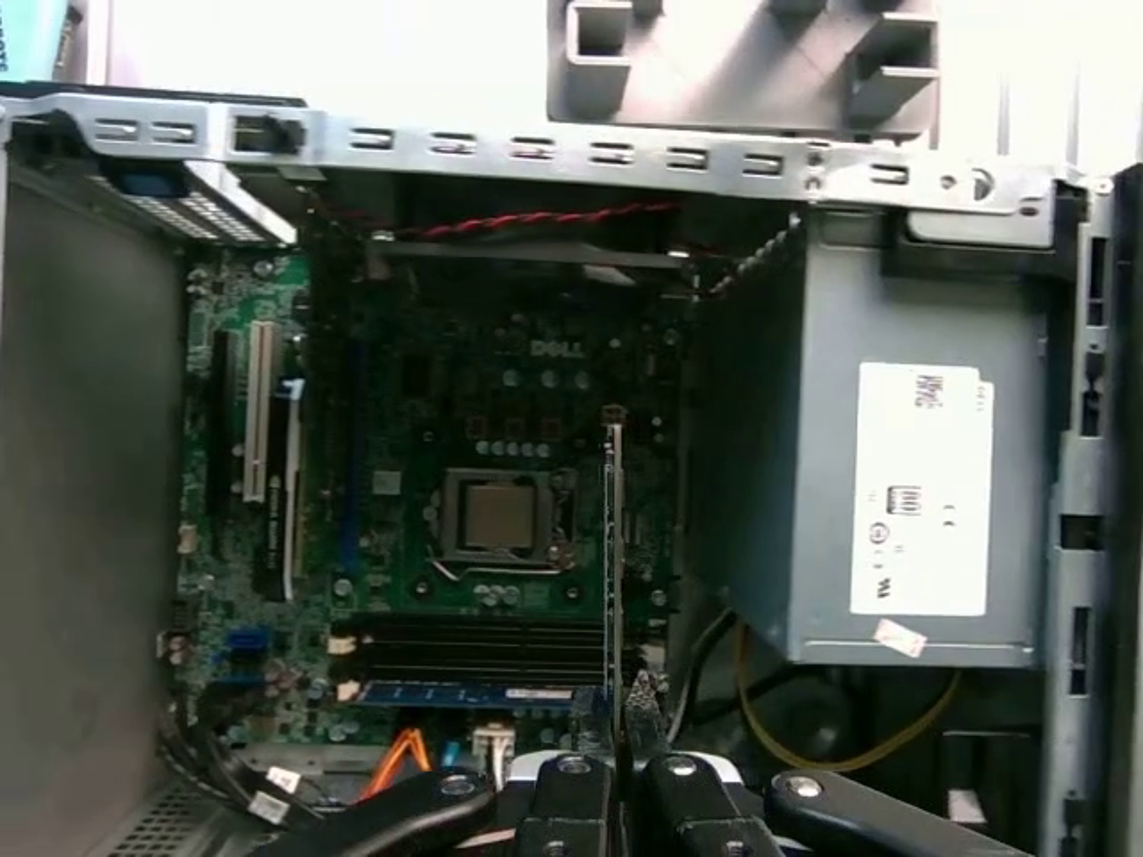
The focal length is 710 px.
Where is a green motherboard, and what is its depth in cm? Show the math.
Location: (395, 427)
Endpoints: (182, 489), (680, 512)
Apparent size = √((680 - 182)² + (512 - 489)²) = 499 px
Real size ≈ 24.7 cm
Distance = focal length × real size / apparent size = 710 × 24.7 / 499 = 35.1 cm
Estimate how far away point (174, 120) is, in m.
0.192
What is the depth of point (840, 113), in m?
0.371
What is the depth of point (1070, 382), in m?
0.212
